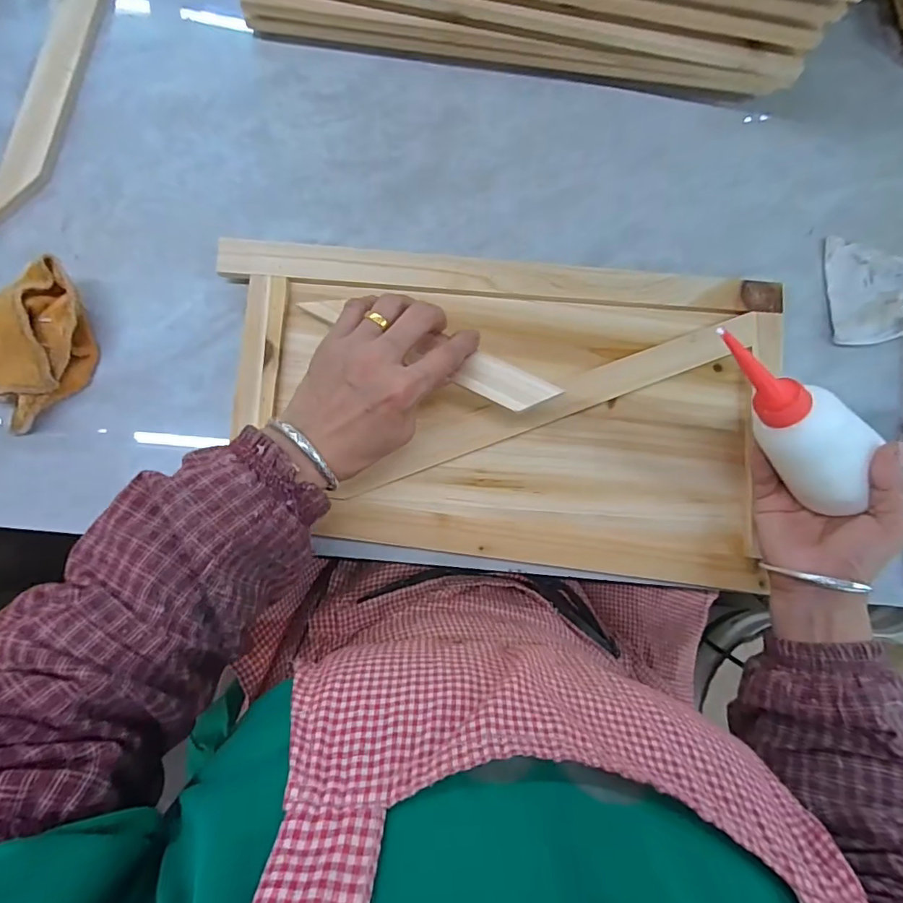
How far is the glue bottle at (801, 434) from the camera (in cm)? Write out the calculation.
Edge pixels: (717, 331), (869, 466)
True size ≈ 13.0 cm
Size in pixels = sqrt((869 - 717)^2 + (466 - 331)^2) = 203 px
Focal length ≈ 500 px
Distance = focal length * true size / size in pixels = 500 * 13.0 / 203 = 32.0 cm
